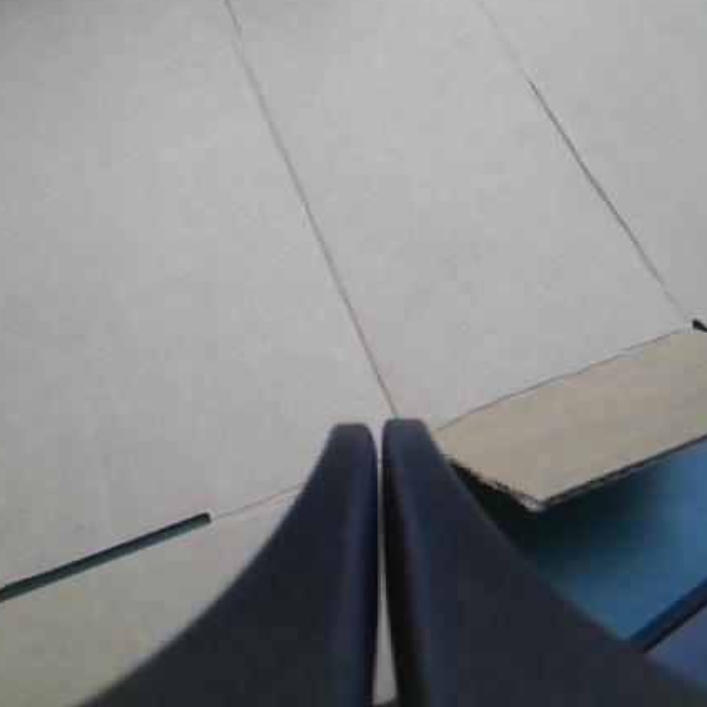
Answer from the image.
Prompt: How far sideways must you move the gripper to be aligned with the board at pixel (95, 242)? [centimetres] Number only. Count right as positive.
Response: -9.5

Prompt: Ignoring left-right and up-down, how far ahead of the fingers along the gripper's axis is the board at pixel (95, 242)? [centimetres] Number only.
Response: 16.9

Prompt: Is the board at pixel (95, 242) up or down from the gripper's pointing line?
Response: down

